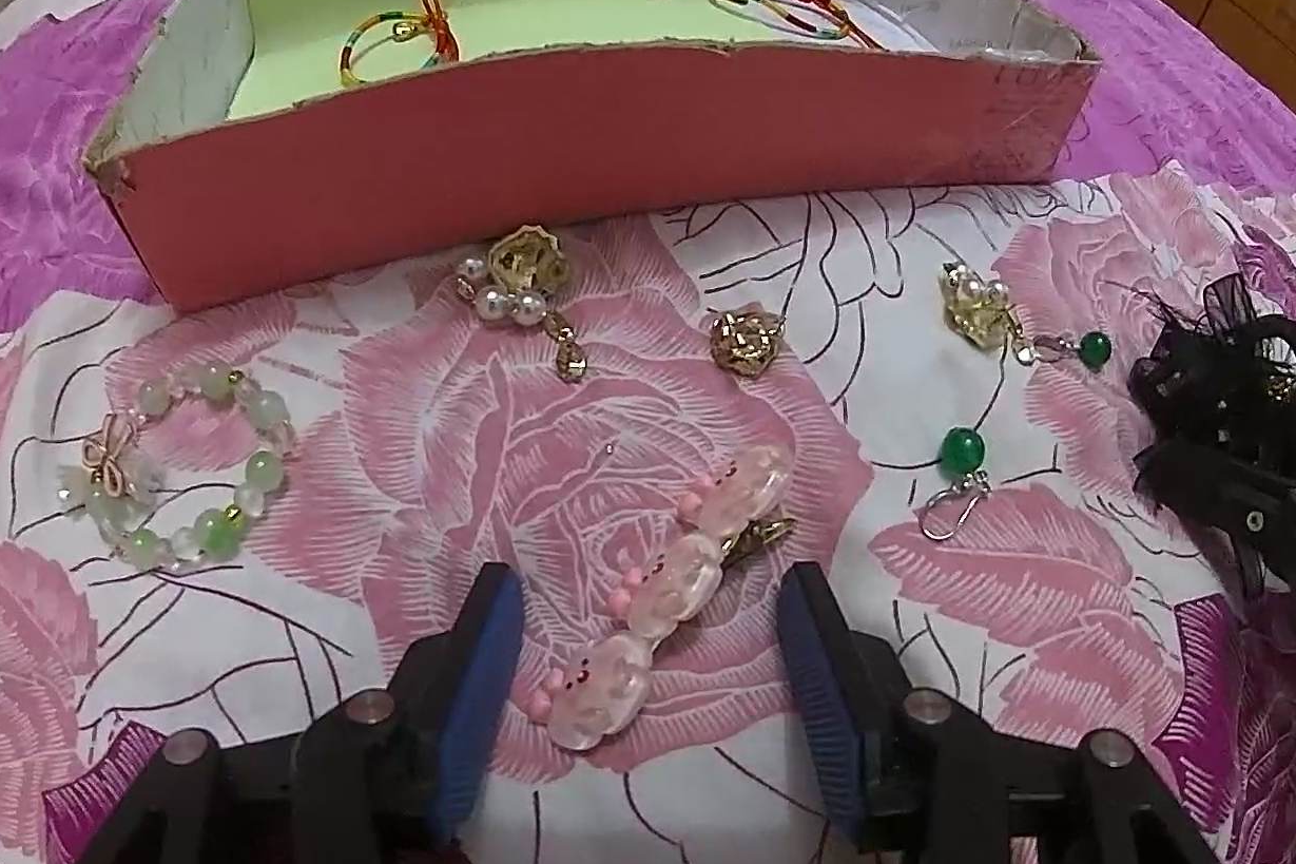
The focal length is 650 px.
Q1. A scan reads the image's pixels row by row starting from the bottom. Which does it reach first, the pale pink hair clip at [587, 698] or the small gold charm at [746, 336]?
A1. The pale pink hair clip.

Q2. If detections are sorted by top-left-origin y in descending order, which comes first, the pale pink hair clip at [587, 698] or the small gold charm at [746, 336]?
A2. The pale pink hair clip.

